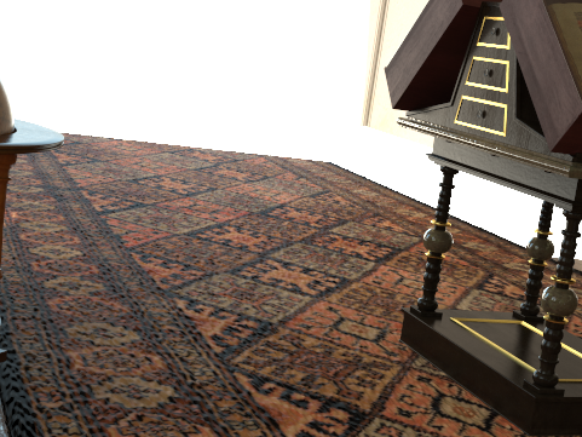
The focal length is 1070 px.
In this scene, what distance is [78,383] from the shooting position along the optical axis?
440 centimetres

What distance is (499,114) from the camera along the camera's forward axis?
466 centimetres

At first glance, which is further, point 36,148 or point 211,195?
point 211,195

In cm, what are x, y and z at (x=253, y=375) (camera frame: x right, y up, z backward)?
(-16, -69, -478)

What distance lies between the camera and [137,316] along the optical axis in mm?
5470

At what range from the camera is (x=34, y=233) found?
23.2ft

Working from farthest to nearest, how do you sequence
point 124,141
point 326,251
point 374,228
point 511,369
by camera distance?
point 124,141, point 374,228, point 326,251, point 511,369

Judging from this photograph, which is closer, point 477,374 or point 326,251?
point 477,374

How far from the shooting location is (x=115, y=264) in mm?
6512

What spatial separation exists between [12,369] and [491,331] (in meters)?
2.32

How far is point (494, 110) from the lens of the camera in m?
4.70

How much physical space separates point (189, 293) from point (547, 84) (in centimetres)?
265

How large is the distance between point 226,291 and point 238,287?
138 millimetres

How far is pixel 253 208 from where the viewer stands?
924 cm

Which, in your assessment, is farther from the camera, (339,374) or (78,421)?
(339,374)

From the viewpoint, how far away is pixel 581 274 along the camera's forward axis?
8.35 m

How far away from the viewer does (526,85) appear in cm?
428

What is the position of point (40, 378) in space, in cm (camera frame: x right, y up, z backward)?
(-98, -63, -442)

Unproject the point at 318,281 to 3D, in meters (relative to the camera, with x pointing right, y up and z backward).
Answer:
(0.18, -0.39, -6.80)

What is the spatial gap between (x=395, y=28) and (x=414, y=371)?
1603 cm

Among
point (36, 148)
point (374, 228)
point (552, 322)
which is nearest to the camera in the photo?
point (36, 148)

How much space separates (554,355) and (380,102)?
16.7 m

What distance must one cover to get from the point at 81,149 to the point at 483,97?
287 inches
